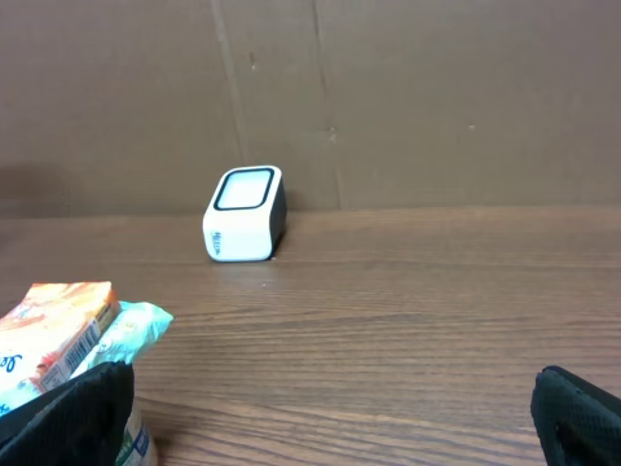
Question: Which side of the barcode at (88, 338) are the gripper jaws on in the image, right or left?
(A) right (B) left
Answer: (A)

Question: If the goal is to move the gripper away from the packet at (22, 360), is the correct sideways direction left or right?
(A) left (B) right
Answer: (B)

